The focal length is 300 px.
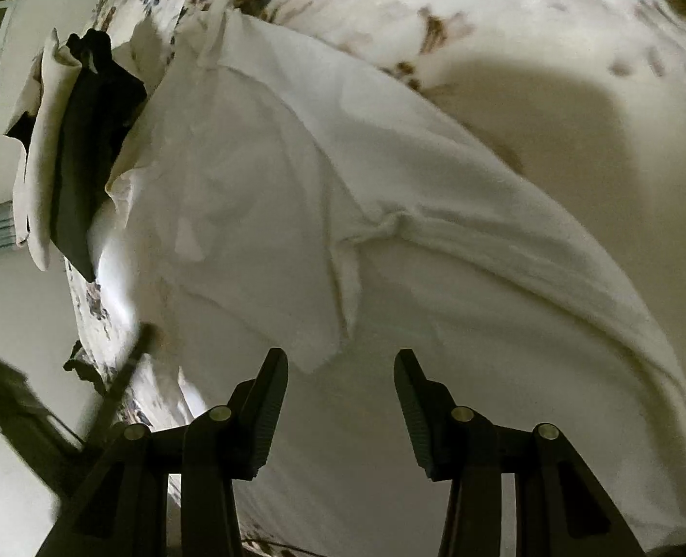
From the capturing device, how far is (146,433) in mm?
60

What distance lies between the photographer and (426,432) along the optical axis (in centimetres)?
6.8

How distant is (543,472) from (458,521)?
0.086 feet

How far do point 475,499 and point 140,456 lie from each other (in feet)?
0.250

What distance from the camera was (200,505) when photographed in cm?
4.3

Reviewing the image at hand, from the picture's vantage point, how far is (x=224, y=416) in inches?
2.70

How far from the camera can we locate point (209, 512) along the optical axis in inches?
1.65

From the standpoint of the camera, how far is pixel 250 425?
68mm

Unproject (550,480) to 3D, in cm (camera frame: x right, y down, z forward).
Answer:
(4.7, 4.6, 4.3)

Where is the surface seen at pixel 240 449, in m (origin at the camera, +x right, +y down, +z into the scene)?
(-0.025, 0.042, 0.062)

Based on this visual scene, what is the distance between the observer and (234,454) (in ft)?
0.198

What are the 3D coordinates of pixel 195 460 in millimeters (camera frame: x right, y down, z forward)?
(-33, 42, 53)

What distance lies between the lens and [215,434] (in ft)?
0.203

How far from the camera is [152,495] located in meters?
0.043
